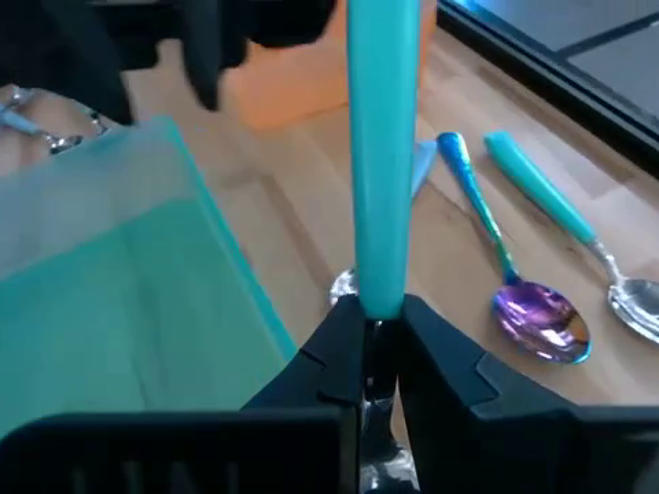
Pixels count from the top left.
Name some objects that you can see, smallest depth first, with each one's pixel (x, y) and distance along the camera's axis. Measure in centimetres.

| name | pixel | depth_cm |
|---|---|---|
| iridescent spoon | [538, 317] | 23.1 |
| iridescent spoon | [345, 284] | 27.5 |

